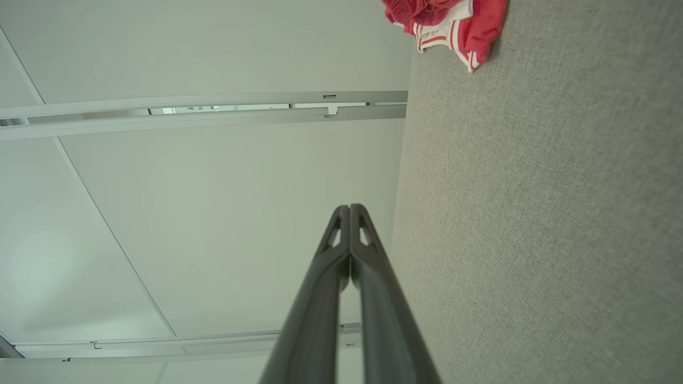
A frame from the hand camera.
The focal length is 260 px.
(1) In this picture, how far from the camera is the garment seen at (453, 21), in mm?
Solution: About 215 millimetres.
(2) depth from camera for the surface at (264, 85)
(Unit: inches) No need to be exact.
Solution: About 26 inches.
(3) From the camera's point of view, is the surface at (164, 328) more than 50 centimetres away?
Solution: Yes.
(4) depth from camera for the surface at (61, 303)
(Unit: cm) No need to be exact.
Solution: About 96 centimetres.
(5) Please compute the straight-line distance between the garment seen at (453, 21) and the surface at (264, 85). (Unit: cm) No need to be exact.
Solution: About 55 centimetres.
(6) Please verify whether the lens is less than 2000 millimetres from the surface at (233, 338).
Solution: Yes.
